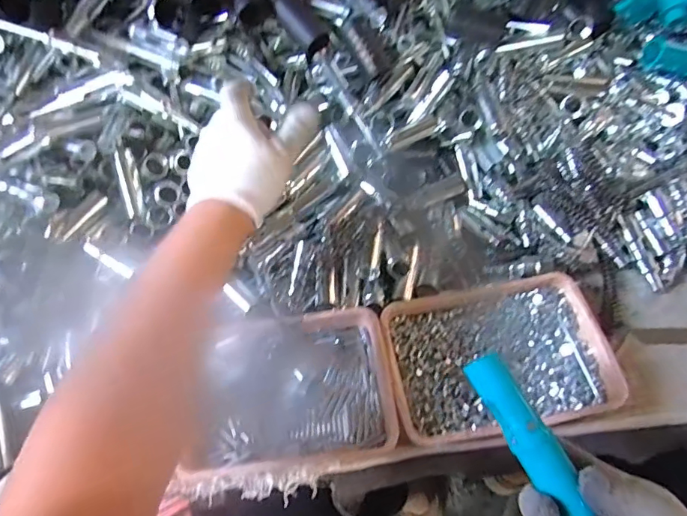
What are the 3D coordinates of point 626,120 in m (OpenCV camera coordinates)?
(0.327, -0.159, 0.543)

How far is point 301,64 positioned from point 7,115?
307mm

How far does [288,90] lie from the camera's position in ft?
1.799

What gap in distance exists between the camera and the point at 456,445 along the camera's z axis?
40.2 centimetres

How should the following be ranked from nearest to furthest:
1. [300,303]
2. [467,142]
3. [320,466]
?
[320,466]
[300,303]
[467,142]

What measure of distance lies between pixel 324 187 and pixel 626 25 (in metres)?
0.421

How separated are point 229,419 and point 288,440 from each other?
59 millimetres

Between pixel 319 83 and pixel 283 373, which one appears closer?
pixel 283 373

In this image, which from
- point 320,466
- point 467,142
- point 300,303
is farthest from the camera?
point 467,142

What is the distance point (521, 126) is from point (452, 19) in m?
0.142

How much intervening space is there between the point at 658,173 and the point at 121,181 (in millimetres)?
578

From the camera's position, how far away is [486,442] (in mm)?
397

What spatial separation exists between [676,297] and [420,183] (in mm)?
297

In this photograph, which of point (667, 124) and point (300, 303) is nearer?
point (300, 303)

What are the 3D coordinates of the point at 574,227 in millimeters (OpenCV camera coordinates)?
(246, -32, 500)

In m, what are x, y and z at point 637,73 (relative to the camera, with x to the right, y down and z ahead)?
(0.349, -0.219, 0.556)

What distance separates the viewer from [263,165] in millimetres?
355

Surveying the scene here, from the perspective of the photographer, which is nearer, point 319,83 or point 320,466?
point 320,466

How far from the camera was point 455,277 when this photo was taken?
20.47 inches

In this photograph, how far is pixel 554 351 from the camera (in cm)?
46.1

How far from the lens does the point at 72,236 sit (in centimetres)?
47.7

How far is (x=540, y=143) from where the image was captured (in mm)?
530

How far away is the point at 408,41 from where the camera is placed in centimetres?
50.1
